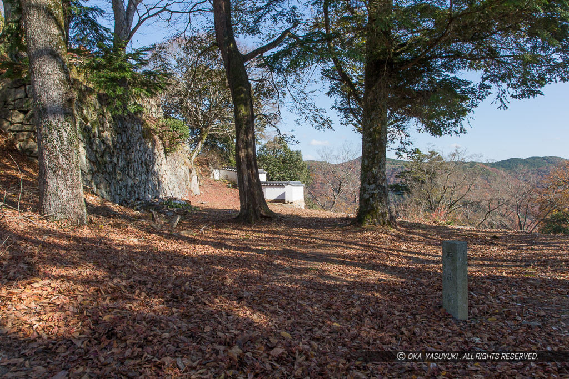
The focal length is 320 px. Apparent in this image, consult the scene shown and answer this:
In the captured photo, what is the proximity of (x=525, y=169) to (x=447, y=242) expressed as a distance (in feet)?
80.4

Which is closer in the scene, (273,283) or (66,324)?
(66,324)

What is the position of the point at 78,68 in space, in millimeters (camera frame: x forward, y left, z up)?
(8766, 5626, 3302)

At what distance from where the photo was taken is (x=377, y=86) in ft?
26.6

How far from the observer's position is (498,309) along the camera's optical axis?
3.55 meters

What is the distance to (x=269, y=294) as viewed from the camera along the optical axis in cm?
378

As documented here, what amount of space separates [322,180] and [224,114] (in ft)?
39.7

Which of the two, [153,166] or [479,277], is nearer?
[479,277]

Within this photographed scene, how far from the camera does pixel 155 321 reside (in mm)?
2789

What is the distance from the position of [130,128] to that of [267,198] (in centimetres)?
1342

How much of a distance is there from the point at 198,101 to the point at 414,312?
1889cm

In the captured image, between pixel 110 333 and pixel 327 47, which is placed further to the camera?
pixel 327 47

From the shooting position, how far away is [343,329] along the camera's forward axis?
10.3 ft

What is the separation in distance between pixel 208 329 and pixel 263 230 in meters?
5.06

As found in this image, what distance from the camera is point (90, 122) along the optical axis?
28.8 ft

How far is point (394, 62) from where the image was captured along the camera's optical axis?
8.36 meters

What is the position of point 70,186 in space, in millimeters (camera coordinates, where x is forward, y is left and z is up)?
(5391, 3581, 47)

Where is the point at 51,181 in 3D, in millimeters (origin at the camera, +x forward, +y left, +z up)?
(5270, 3810, 127)

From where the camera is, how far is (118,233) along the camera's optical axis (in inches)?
222

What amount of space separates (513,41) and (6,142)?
1251cm

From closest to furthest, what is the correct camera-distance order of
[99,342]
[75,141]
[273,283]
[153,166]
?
[99,342] → [273,283] → [75,141] → [153,166]

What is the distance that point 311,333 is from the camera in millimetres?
3018

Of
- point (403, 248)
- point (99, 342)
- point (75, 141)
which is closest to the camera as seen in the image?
point (99, 342)
